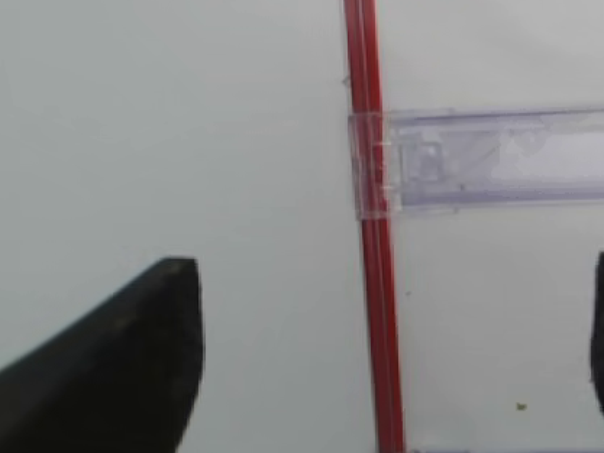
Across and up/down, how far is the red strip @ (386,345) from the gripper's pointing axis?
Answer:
Left by 0.002 metres; down by 0.104 metres.
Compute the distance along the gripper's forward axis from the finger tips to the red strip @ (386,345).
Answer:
Approximately 0.124 metres.
